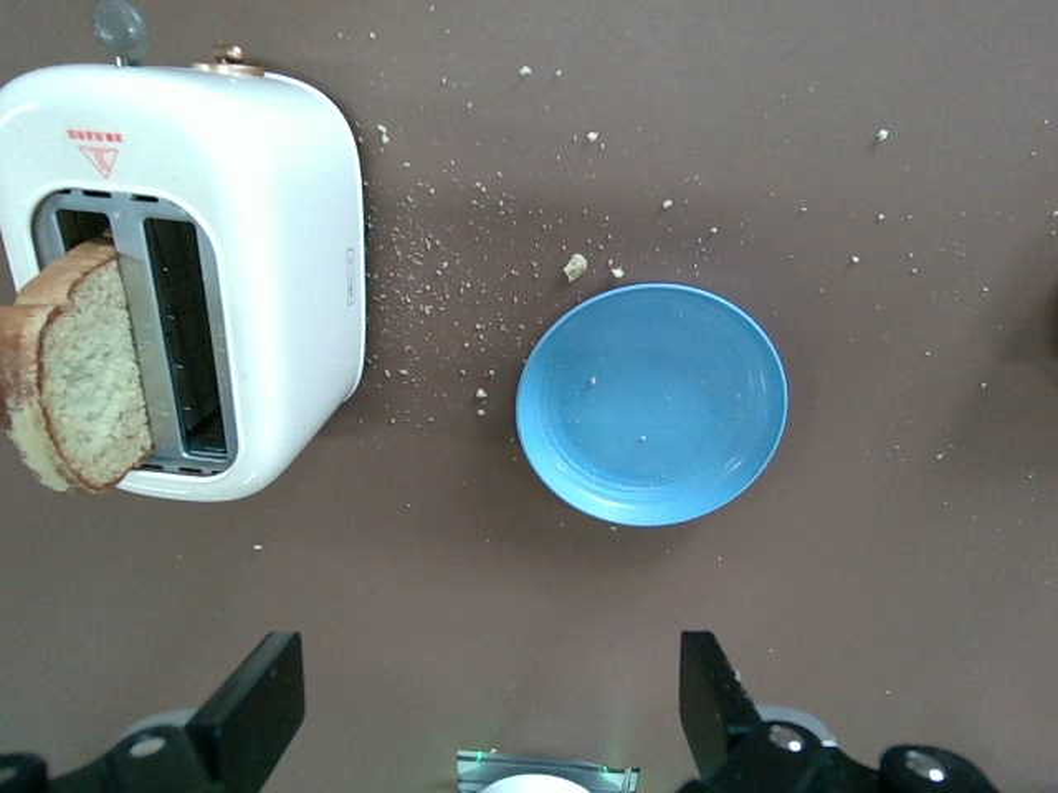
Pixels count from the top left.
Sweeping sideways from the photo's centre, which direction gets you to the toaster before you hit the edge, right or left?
left
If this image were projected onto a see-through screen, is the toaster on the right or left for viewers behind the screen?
right
